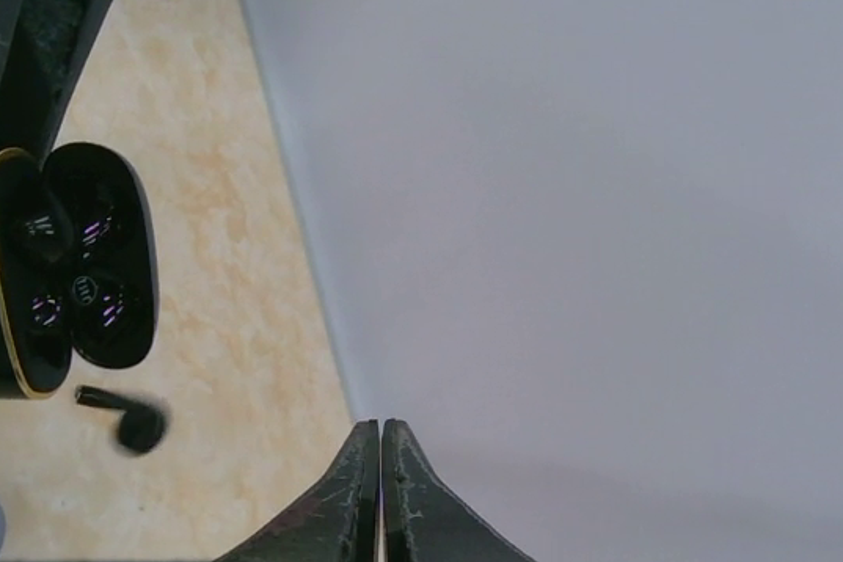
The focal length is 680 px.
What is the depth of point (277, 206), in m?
0.601
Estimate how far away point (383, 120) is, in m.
0.599
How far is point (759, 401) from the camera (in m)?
0.523
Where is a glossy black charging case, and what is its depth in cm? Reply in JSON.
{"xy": [46, 291], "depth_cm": 14.3}
